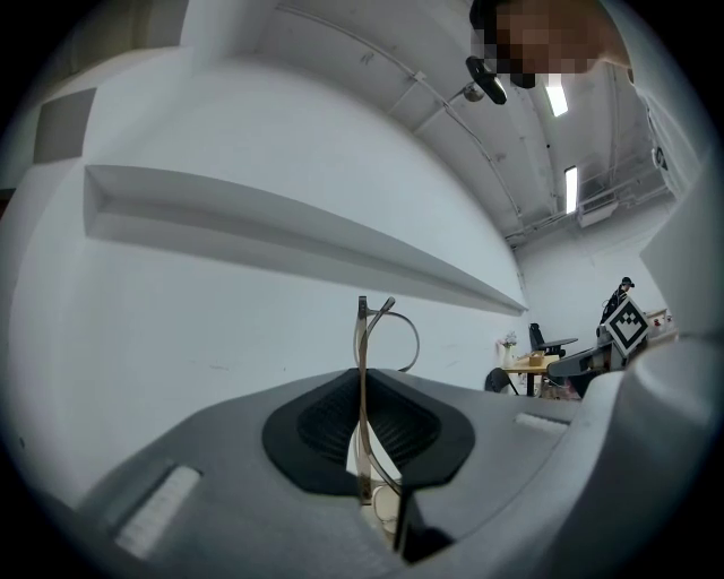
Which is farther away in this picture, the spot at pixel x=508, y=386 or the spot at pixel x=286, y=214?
spot at pixel x=508, y=386
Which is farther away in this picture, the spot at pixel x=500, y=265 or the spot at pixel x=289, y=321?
spot at pixel x=500, y=265
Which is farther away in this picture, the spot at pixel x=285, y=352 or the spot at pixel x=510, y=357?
spot at pixel x=510, y=357
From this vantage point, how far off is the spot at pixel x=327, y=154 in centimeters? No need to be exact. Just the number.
56
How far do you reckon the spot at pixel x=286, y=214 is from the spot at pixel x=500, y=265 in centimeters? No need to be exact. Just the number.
235
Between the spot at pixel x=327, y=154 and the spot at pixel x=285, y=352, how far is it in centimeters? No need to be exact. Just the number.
72
